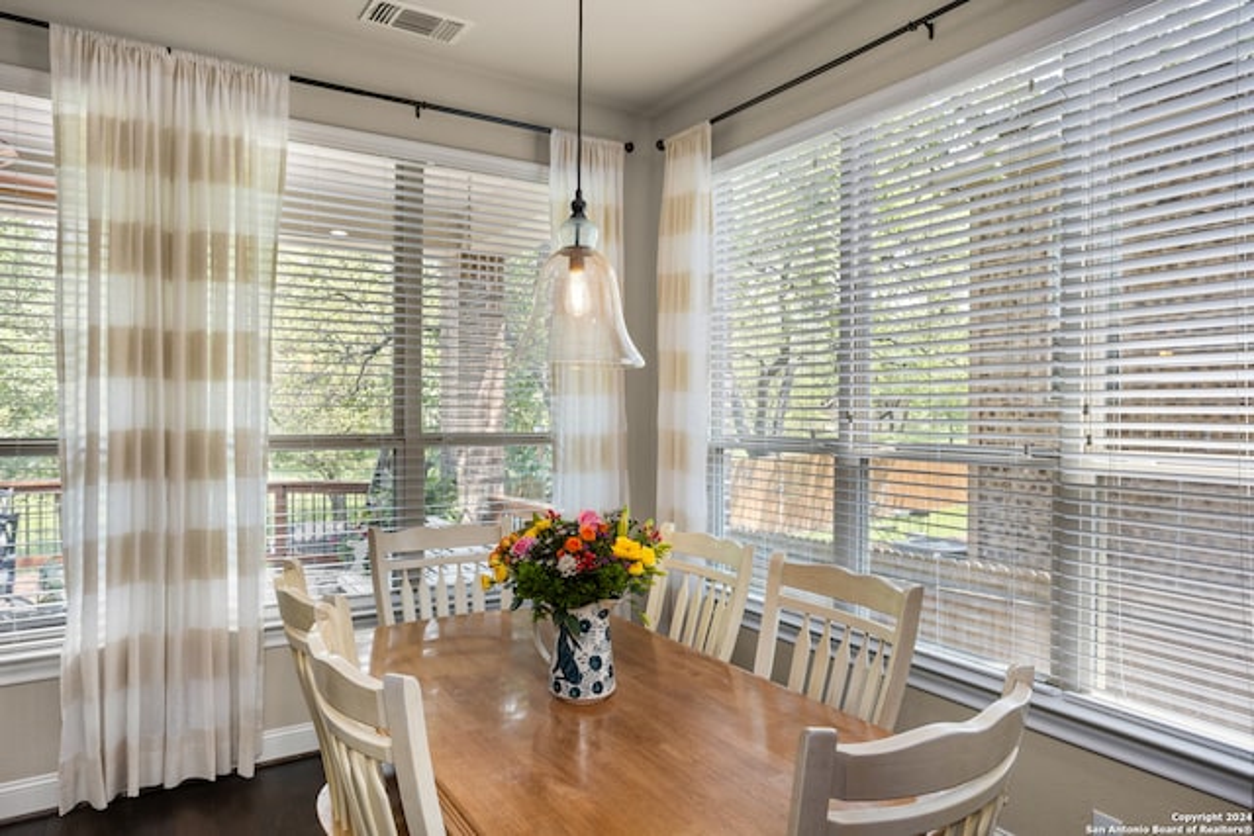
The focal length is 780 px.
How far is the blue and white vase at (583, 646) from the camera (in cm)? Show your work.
Edges: (585, 605), (585, 703)
Actual span ≈ 21.6 cm
Span in pixels = 703 - 605 = 98 px
Depth = focal length * actual span / span in pixels = 780 * 21.6 / 98 = 171.9 cm
